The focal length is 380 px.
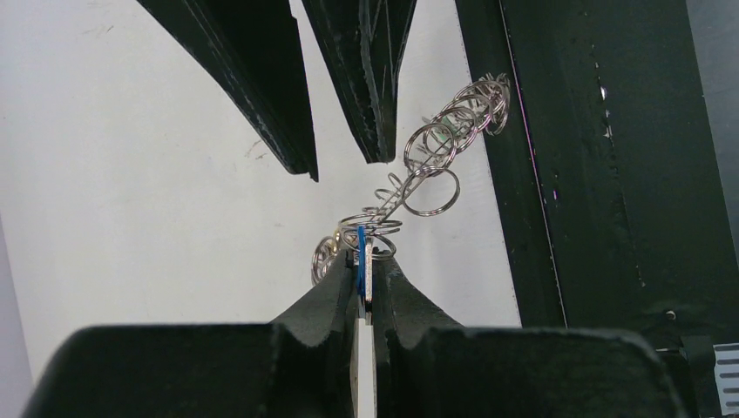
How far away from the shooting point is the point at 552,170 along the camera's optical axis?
0.33 metres

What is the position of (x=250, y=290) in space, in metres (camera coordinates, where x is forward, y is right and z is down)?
(0.430, -0.141, 0.088)

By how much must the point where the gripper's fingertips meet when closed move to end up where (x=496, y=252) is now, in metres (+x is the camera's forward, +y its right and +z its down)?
(0.197, 0.113, 0.018)

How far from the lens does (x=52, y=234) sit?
0.53 metres

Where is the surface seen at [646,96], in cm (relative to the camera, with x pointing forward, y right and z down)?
(30.1, 21.9, -9.4)

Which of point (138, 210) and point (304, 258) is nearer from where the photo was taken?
point (304, 258)

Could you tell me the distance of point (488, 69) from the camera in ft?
1.11

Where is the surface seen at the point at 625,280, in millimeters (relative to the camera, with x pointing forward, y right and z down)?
(314, 210, 57)

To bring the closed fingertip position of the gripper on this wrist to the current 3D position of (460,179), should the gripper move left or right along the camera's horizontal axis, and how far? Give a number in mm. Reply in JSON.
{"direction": "right", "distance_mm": 81}

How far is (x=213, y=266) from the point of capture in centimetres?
44.5

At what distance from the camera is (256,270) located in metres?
0.43

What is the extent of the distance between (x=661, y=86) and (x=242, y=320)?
464 millimetres

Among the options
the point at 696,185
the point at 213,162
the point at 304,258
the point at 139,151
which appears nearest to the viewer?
the point at 696,185

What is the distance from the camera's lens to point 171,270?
465 millimetres

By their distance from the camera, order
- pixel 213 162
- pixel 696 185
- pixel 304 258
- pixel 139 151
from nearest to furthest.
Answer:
pixel 696 185
pixel 304 258
pixel 213 162
pixel 139 151

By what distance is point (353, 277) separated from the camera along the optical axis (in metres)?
0.11

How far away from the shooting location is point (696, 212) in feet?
0.97

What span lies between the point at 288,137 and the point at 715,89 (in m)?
0.34

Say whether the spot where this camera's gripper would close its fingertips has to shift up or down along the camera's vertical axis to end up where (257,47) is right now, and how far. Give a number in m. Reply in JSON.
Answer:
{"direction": "up", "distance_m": 0.066}

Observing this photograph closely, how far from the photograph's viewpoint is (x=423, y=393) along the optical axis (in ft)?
0.10

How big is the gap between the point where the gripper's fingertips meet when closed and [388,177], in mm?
230

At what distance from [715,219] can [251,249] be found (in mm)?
429

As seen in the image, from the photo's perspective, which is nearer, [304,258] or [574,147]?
[574,147]

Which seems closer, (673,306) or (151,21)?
(673,306)

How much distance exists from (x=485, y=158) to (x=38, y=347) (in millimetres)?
682

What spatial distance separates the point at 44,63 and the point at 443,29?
54.0 centimetres

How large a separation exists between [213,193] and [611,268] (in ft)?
1.35
